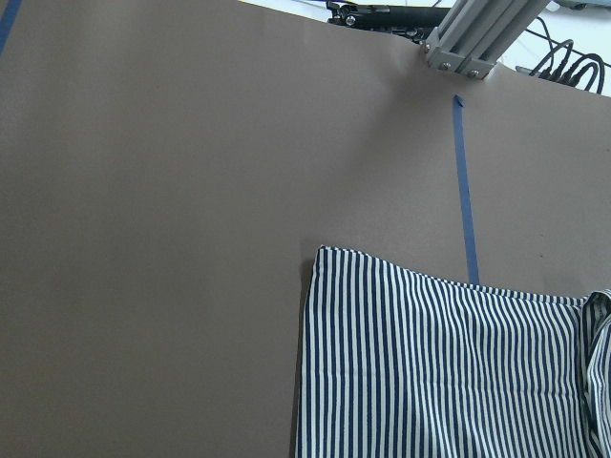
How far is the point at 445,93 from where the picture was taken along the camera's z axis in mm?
445

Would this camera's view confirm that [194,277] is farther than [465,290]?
No

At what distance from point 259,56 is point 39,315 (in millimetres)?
274

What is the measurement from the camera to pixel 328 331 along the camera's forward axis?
12.74 inches

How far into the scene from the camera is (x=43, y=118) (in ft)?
1.07

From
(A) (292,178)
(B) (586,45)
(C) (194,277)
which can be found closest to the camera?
(C) (194,277)

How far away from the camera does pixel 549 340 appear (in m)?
0.37

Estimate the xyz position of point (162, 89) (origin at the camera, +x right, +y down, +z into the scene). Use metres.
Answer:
(-0.117, -0.116, 0.363)

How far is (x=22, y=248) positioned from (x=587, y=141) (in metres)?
0.53

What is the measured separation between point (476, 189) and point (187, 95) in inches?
10.62

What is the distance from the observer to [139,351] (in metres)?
0.29

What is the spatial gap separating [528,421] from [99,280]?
330mm

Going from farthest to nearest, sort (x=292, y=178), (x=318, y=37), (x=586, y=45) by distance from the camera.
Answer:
(x=586, y=45)
(x=318, y=37)
(x=292, y=178)

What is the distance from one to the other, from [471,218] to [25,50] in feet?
1.29

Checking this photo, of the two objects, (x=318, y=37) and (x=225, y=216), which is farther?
(x=318, y=37)

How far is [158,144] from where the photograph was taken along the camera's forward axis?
34.4 centimetres

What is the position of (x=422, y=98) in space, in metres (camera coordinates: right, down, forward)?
(0.114, -0.130, 0.435)

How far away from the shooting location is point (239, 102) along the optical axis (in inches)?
14.87

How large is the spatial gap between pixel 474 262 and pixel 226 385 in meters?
0.23

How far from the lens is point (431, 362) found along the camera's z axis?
334 millimetres

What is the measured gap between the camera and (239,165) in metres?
0.36

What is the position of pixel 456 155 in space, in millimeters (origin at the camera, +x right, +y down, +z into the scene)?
(143, -72, 420)

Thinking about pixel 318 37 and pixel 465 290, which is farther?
pixel 318 37
